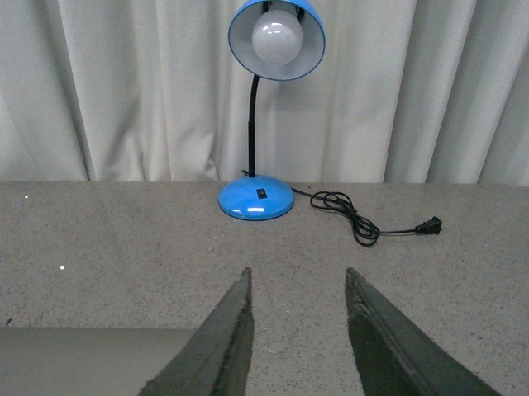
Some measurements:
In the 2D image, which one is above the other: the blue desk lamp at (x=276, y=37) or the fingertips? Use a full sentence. In the 2D image, the blue desk lamp at (x=276, y=37) is above the fingertips.
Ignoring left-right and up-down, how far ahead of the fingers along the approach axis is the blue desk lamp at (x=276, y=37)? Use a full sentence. The remaining forward travel before the fingers are even with the blue desk lamp at (x=276, y=37) is 337 millimeters.
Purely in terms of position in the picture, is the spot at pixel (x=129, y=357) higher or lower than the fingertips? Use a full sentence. In the picture, the spot at pixel (x=129, y=357) appears lower than the fingertips.
